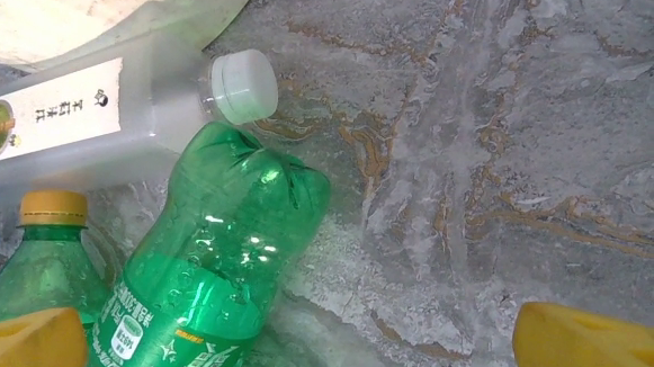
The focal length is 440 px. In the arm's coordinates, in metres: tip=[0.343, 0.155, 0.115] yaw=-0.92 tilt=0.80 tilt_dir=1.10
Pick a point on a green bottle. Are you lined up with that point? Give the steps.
Green bottle: pixel (179, 323)
Going straight down, the gripper lands at: (397, 302)
Error right in the picture ≈ -0.063 m
Error up in the picture ≈ -0.004 m
Picture right, in the arm's axes = (cos(yaw), sin(yaw)) = (cos(-0.92), sin(-0.92)) = (0.606, -0.796)
Picture up, in the arm's axes = (-sin(yaw), cos(yaw)) = (0.796, 0.606)
Move = error right × picture right + error up × picture up = -0.063 × (0.606, -0.796) + (-0.004) × (0.796, 0.606) = (-0.041, 0.048) m
New position = tip + move = (0.343, 0.155) + (-0.041, 0.048) = (0.302, 0.203) m
Length of the move = √((-0.041)² + 0.048²) = 0.063 m
Lined up (within 0.02 m)? 0.063 ≥ 0.02, so no
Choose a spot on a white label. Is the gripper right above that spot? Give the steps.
White label: pixel (66, 109)
Going straight down, the gripper lands at: (397, 302)
Error right in the picture ≈ -0.126 m
Error up in the picture ≈ 0.084 m
Picture right, in the arm's axes = (cos(yaw), sin(yaw)) = (cos(-0.92), sin(-0.92)) = (0.606, -0.796)
Picture up, in the arm's axes = (-sin(yaw), cos(yaw)) = (0.796, 0.606)
Move = error right × picture right + error up × picture up = -0.126 × (0.606, -0.796) + 0.084 × (0.796, 0.606) = (-0.009, 0.151) m
New position = tip + move = (0.343, 0.155) + (-0.009, 0.151) = (0.334, 0.306) m
Length of the move = √((-0.009)² + 0.151²) = 0.151 m
Lined up (within 0.02 m)? 0.151 ≥ 0.02, so no
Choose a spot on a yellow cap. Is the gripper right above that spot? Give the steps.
Yellow cap: pixel (52, 206)
Going straight down, the gripper lands at: (397, 302)
Error right in the picture ≈ -0.152 m
Error up in the picture ≈ 0.047 m
Picture right, in the arm's axes = (cos(yaw), sin(yaw)) = (cos(-0.92), sin(-0.92)) = (0.606, -0.796)
Picture up, in the arm's axes = (-sin(yaw), cos(yaw)) = (0.796, 0.606)
Move = error right × picture right + error up × picture up = -0.152 × (0.606, -0.796) + 0.047 × (0.796, 0.606) = (-0.055, 0.149) m
New position = tip + move = (0.343, 0.155) + (-0.055, 0.149) = (0.288, 0.304) m
Length of the move = √((-0.055)² + 0.149²) = 0.159 m
Lined up (within 0.02 m)? 0.159 ≥ 0.02, so no
